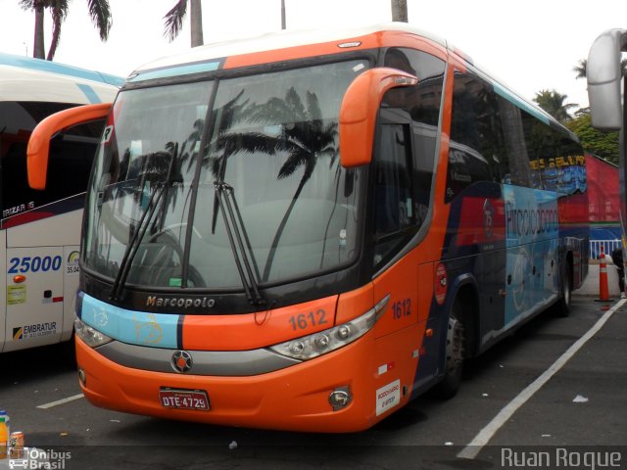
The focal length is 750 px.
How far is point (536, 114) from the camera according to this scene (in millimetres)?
11055

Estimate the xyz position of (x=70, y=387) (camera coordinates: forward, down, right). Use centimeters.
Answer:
(827, 167, -267)

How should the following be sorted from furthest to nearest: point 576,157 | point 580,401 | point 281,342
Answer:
point 576,157
point 580,401
point 281,342

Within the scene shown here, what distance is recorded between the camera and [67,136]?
8.73 metres

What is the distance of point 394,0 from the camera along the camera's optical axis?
16641mm

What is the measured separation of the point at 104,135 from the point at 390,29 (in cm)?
254

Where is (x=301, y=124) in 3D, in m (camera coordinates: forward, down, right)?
(5.55, -0.81, -0.09)

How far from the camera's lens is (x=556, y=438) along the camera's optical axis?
6020 millimetres

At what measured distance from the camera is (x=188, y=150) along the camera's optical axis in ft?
18.8

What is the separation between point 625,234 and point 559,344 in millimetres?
5024

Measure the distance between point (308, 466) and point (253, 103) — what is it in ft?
8.91

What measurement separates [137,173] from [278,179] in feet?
4.11

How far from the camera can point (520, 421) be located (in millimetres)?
6520

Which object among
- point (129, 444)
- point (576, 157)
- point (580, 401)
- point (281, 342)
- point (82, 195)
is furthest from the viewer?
point (576, 157)

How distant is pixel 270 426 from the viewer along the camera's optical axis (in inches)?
204

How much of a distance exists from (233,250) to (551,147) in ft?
26.6

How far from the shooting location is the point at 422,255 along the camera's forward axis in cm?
614

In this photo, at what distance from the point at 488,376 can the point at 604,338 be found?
10.9 ft

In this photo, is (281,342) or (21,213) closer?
(281,342)

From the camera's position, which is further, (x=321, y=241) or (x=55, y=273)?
(x=55, y=273)

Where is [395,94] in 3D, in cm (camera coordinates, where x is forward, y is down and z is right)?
(581, -108, 63)

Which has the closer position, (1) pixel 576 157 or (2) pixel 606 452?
(2) pixel 606 452

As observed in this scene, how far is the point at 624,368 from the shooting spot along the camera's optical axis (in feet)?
28.7
